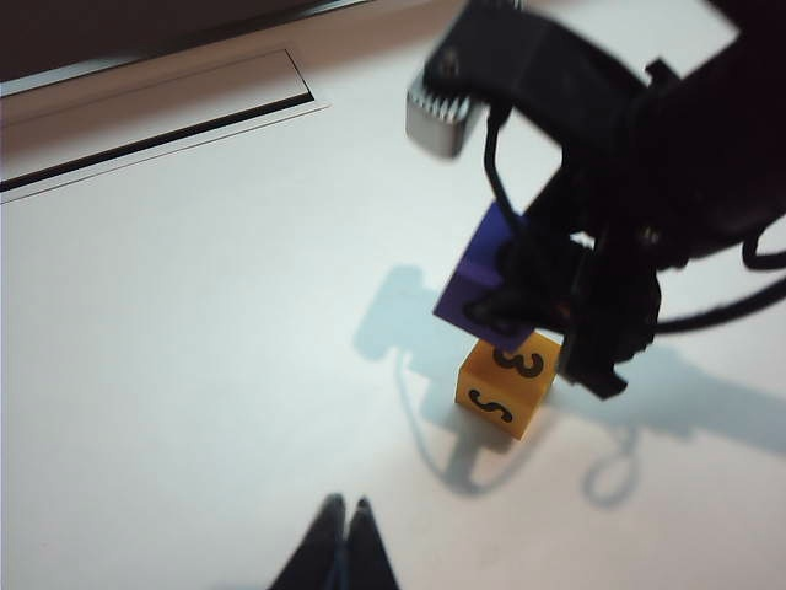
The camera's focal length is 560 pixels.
Operator: Looking down the gripper's axis, how far ahead of the tips is the purple block seen at column 473, row 289? Reply in plain English.
Robot: Ignoring sideways offset, the purple block seen at column 473, row 289 is ahead of the fingertips along the tool axis by 18.0cm.
Operator: How far apart sideways are the gripper tips and the purple block seen at column 473, row 289, and in what direction? Reply in plain English.
Robot: Measured left/right from the fingertips, the purple block seen at column 473, row 289 sits 4.2cm to the right.
Operator: Let me know the depth of the yellow block seen at column 506, row 387. Reply in plain English.
Robot: The z-distance from the camera to the yellow block seen at column 506, row 387 is 33.7cm.
Operator: In this wrist-cam shot, is the yellow block seen at column 506, row 387 on the left or the right side of the fingers? Reply in plain English.
Robot: From the hand's current position, the yellow block seen at column 506, row 387 is to the right.
